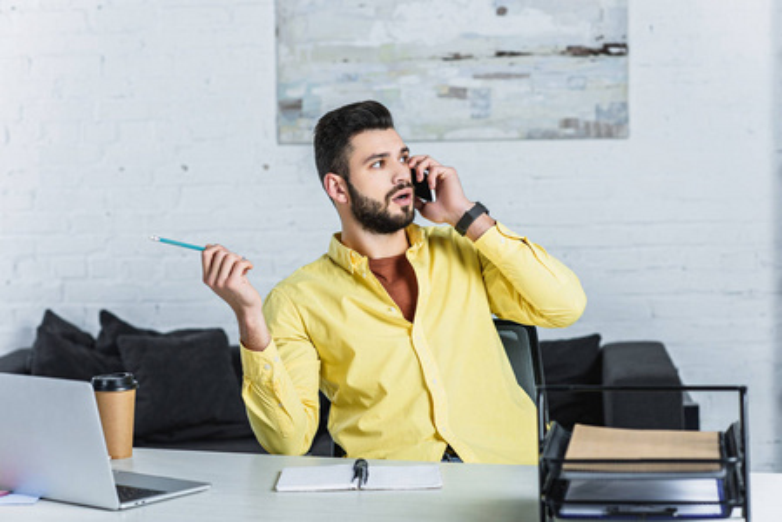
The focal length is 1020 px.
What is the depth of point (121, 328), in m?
3.697
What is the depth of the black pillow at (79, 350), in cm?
351.2
